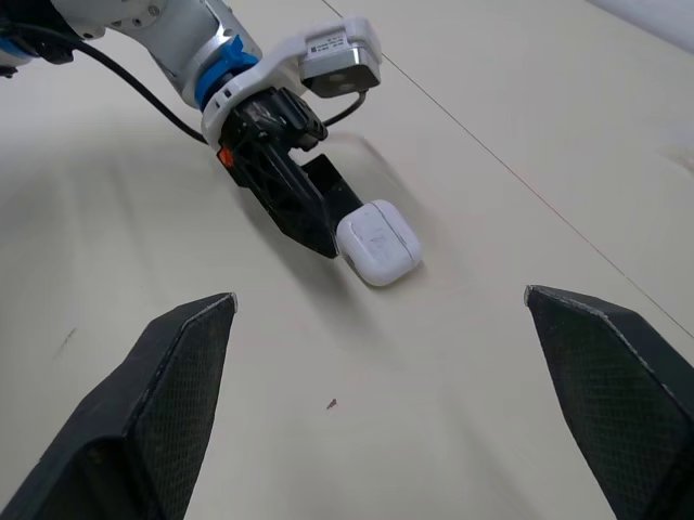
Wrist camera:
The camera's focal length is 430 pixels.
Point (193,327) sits 78 mm from the camera.
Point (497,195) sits 339 mm from the camera.
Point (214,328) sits 88 mm from the camera.
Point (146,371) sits 65 mm from the camera.
